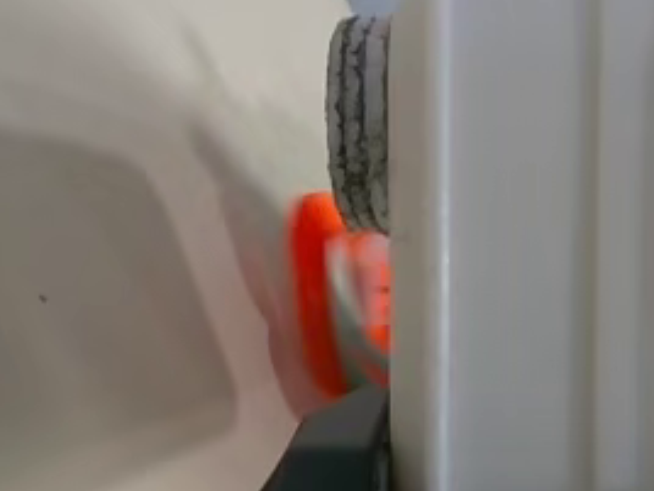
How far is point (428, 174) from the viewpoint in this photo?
3.08 inches

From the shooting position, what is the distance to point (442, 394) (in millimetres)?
74

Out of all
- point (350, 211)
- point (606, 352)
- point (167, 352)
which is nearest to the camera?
point (606, 352)

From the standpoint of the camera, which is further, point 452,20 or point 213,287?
point 213,287

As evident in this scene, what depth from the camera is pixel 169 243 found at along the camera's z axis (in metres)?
0.31

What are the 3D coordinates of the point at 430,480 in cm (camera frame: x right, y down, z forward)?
(0.8, 1.8, 7.3)

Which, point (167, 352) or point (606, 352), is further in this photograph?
point (167, 352)

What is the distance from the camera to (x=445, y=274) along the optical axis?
7.6cm

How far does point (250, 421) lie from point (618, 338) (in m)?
0.23

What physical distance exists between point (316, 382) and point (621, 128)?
28.0 centimetres

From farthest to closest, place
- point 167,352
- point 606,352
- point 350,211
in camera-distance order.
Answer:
point 167,352
point 350,211
point 606,352

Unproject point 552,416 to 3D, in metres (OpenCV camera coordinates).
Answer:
(0.017, 0.013, 0.072)

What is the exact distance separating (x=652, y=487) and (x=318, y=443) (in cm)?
2.7

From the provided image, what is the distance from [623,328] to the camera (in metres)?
0.07

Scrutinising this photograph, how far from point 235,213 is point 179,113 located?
4.0 centimetres

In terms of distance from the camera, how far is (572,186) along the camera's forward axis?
75 mm

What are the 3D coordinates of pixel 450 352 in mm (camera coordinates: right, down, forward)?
(10, 9, 74)

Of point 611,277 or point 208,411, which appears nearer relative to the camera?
point 611,277

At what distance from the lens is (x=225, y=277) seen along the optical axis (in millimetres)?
326

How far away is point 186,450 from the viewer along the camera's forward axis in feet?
0.84

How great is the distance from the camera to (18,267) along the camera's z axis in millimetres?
240

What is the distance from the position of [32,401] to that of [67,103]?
0.360ft
